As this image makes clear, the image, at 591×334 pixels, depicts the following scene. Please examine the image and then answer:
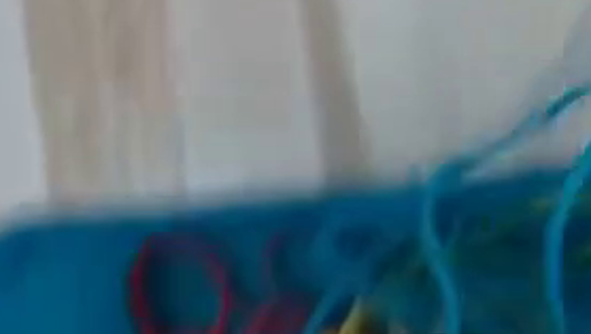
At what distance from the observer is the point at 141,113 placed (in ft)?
0.765

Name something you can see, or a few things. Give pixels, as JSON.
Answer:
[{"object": "thin grey-blue band", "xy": [528, 128]}]

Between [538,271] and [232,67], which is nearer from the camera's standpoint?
[538,271]

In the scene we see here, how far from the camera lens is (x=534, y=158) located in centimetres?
20.7

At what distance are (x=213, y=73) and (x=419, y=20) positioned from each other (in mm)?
67

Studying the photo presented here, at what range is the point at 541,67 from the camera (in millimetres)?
209

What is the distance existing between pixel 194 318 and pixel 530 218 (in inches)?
4.33

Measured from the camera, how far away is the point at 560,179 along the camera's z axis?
0.640 feet

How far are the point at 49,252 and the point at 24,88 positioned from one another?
8.0cm

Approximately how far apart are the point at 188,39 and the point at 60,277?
0.286 ft

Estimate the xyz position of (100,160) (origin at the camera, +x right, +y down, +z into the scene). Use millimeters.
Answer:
(-62, -1, 235)

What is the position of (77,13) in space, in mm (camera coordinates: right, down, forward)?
(-68, -48, 240)

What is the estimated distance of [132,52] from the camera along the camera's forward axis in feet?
0.771

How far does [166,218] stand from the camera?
22.6 centimetres

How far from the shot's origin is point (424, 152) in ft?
0.702

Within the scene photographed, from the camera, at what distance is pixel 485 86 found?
0.694ft

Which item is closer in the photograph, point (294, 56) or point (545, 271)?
point (545, 271)
